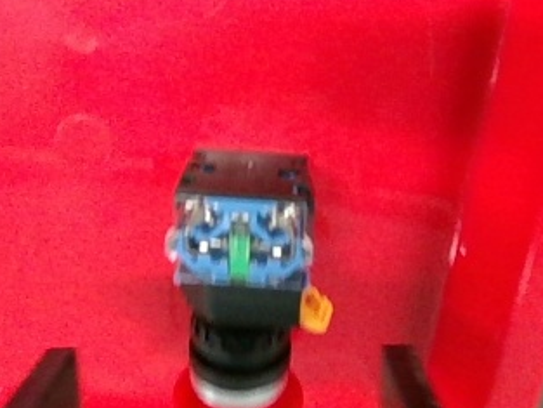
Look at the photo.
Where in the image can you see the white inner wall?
The camera can't see the white inner wall from here.
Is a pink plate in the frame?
No.
